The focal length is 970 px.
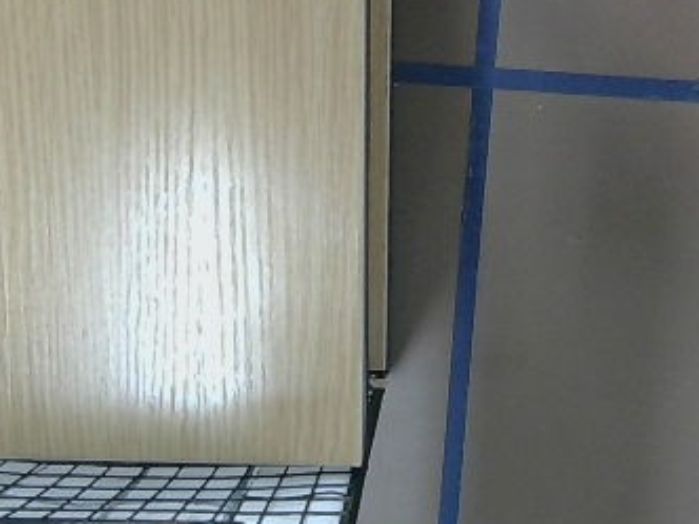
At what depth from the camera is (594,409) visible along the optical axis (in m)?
0.478

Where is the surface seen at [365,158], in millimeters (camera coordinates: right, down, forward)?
(7, -42, 401)

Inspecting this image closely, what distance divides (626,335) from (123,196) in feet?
0.812

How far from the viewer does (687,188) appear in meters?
0.467

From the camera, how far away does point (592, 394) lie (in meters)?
0.477

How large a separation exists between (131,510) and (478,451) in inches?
7.03

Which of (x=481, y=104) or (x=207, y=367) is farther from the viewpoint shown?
(x=481, y=104)

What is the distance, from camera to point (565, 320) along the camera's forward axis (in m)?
0.476

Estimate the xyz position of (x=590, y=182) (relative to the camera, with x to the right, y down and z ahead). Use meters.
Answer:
(0.118, -0.039, 0.470)

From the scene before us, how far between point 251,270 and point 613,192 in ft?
0.609

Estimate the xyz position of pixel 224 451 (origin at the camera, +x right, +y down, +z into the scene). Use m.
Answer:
(-0.053, 0.081, 0.415)

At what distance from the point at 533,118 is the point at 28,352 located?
25.3 cm

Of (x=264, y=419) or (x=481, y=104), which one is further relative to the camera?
(x=481, y=104)

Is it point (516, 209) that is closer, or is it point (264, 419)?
point (264, 419)

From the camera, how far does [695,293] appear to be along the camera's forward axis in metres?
0.470

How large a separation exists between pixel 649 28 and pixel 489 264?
13.6 cm

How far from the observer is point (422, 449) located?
1.591 feet

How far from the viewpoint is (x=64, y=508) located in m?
0.395

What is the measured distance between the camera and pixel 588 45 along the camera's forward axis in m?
0.466

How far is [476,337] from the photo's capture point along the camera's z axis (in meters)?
0.479

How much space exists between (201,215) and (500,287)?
0.158 metres
